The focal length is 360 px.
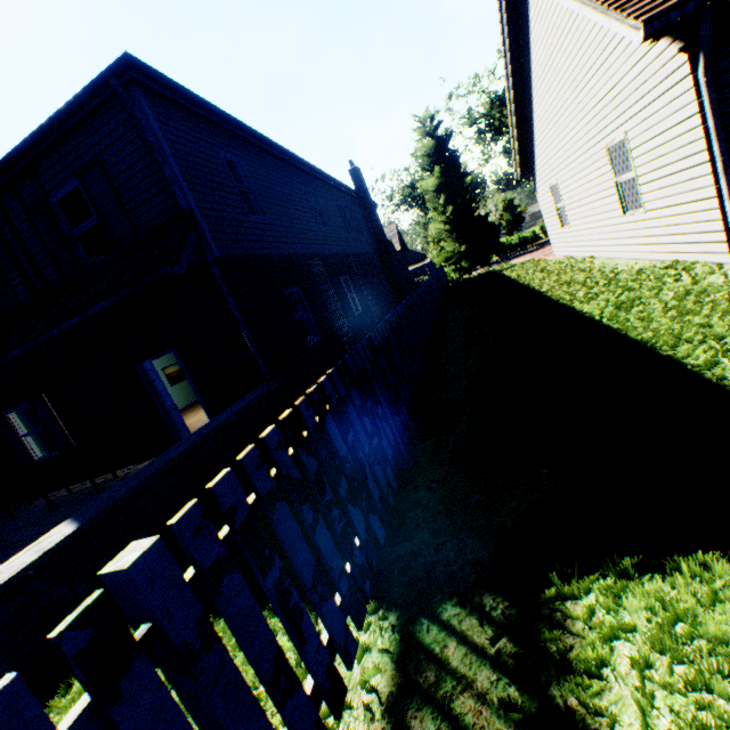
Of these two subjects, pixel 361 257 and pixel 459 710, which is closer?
pixel 459 710

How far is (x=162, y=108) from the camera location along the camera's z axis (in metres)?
7.18

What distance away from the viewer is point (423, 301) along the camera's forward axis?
9656 millimetres

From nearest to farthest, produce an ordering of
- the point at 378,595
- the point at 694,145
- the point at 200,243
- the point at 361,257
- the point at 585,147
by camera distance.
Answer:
the point at 378,595 < the point at 694,145 < the point at 200,243 < the point at 585,147 < the point at 361,257

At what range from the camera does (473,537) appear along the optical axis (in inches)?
99.1

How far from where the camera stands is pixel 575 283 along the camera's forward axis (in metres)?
8.11

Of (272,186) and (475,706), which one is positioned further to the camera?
(272,186)

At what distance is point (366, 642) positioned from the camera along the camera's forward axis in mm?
2070

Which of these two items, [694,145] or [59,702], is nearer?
[59,702]

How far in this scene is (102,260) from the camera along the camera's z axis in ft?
25.7

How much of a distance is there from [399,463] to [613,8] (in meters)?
6.96

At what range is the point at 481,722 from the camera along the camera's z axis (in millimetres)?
1538

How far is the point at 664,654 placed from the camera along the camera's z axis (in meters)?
1.50

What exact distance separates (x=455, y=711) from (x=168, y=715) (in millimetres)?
1256

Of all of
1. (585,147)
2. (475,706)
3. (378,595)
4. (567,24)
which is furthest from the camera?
(585,147)

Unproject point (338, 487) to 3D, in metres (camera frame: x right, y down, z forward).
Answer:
(-0.17, 0.77, 2.28)

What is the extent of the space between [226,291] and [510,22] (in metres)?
10.7

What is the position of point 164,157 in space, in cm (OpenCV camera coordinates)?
(-376, -389, 686)

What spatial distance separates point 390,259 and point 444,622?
869 inches

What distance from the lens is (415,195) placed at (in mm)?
46188

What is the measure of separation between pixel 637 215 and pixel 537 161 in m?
6.60

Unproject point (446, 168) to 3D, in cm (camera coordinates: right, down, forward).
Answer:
(676, -1630, 3023)

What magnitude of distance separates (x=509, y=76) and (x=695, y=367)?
11824mm
